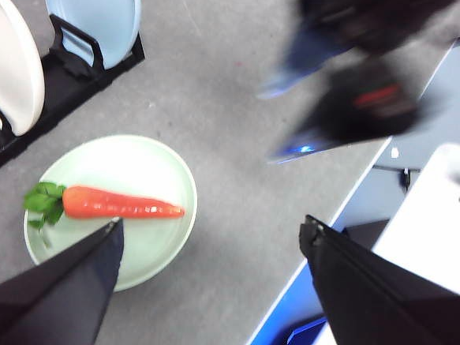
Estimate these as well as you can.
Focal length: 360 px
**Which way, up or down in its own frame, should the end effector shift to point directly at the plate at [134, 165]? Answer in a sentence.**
To aim directly at the plate at [134, 165], the end effector must shift, in its own frame, down.

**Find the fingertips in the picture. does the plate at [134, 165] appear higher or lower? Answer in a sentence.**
In the picture, the plate at [134, 165] appears higher than the fingertips.

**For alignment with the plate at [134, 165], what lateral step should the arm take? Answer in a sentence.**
The side offset from the fingertips to the plate at [134, 165] works out to 10.7 centimetres to the left.

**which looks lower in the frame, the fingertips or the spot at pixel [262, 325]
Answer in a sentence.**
In the frame, the spot at pixel [262, 325] appears lower than the fingertips.

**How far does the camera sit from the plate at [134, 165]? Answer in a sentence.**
The plate at [134, 165] appears at a camera distance of 48.4 centimetres.

